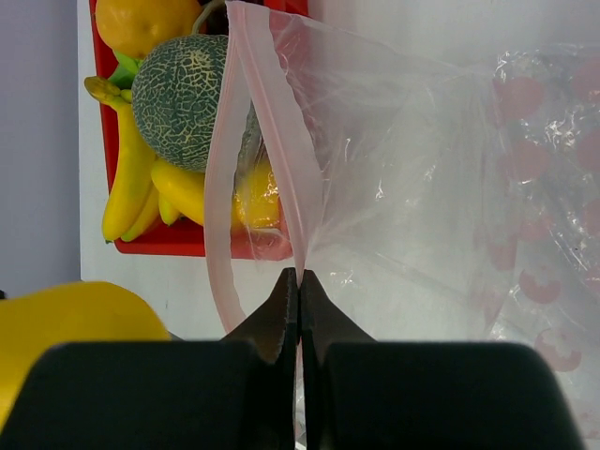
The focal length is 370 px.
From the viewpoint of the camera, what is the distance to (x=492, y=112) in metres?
0.277

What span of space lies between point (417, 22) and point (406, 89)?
0.053 meters

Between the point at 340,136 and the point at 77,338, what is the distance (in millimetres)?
277

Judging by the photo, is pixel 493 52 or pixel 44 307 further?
pixel 493 52

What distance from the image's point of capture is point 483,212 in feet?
0.947

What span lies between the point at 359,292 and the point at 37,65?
66.8cm

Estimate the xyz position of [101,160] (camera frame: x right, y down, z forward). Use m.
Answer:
(-0.344, -0.116, 0.620)

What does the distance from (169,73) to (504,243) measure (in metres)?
0.284

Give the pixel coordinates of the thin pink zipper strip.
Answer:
(281, 122)

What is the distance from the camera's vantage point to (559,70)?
251 mm

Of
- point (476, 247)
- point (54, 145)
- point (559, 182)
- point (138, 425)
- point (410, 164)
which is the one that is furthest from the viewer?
point (54, 145)

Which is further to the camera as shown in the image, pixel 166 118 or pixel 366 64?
pixel 366 64

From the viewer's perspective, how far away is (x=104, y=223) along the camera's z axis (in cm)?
40.9

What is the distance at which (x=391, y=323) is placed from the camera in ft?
1.128

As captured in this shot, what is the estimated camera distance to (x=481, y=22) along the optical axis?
0.275 meters

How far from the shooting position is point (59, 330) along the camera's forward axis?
12.3cm

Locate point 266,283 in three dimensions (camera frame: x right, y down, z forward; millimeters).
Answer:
(-43, 63, 426)

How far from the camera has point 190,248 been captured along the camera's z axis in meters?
0.387
